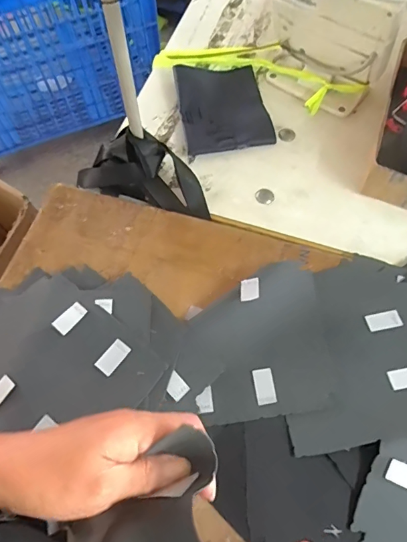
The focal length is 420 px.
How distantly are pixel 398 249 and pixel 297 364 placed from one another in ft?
0.697

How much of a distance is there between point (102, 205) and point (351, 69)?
40.5 centimetres

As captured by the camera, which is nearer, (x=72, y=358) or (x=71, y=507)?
(x=71, y=507)

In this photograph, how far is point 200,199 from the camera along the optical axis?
0.580 m

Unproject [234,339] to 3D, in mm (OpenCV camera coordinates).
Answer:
(34, 76, 470)

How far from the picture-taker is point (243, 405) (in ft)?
1.484

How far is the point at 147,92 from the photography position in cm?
67.5

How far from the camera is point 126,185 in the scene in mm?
571

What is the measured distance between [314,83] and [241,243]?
30.3cm

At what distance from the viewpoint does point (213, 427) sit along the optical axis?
0.447 meters

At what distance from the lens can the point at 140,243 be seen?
544 millimetres

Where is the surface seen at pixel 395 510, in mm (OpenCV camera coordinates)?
(182, 227, 402)

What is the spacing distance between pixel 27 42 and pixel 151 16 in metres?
0.582

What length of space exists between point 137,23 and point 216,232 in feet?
3.342

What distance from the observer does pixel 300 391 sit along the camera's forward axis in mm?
454

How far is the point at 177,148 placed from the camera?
24.83 inches

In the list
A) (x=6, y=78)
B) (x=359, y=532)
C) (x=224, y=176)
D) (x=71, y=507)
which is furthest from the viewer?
(x=6, y=78)

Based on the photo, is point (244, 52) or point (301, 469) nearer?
point (301, 469)

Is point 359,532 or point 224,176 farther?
point 224,176

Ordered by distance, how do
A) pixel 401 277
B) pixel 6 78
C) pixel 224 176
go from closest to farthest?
pixel 401 277 < pixel 224 176 < pixel 6 78

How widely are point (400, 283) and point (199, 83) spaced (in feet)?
1.386

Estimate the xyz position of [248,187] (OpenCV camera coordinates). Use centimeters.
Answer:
(6.2, -11.7, 59.1)

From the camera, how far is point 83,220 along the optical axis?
570 mm
